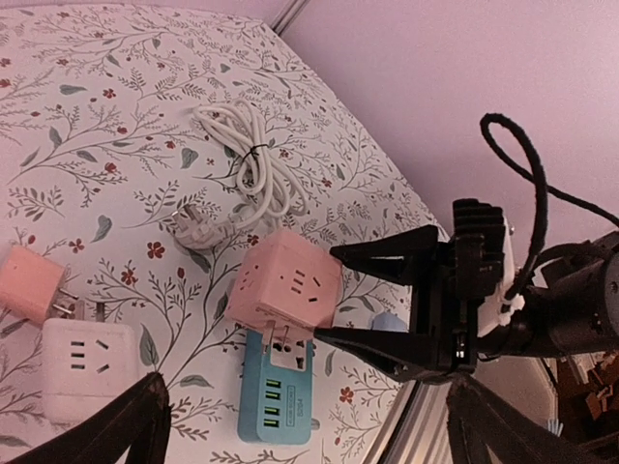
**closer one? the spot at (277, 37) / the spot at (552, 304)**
The spot at (552, 304).

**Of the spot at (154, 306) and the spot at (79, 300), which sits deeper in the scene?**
The spot at (154, 306).

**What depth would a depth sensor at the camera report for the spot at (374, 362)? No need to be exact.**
Approximately 0.21 metres.

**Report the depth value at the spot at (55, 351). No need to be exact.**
Approximately 0.13 metres.

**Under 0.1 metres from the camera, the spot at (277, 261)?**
No.

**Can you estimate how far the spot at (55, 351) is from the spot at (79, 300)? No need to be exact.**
Approximately 0.08 metres.

